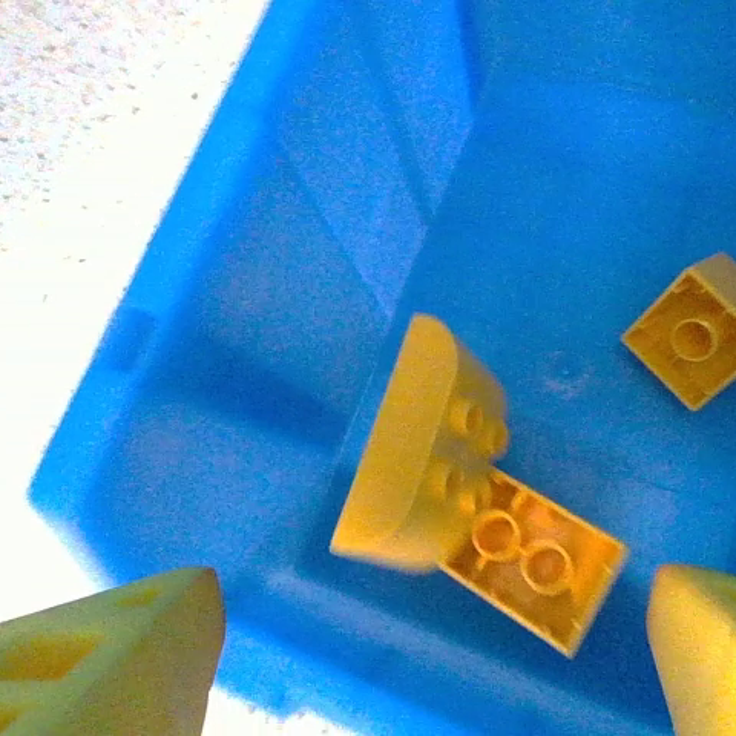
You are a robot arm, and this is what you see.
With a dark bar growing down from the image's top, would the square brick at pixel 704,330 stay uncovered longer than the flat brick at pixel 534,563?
no

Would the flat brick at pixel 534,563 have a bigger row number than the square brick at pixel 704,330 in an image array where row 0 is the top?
yes

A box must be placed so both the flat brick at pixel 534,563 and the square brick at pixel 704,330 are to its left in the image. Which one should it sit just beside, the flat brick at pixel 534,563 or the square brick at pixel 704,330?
the square brick

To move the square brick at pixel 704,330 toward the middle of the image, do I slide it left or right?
left

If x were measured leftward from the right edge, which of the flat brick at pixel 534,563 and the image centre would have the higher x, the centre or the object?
the centre

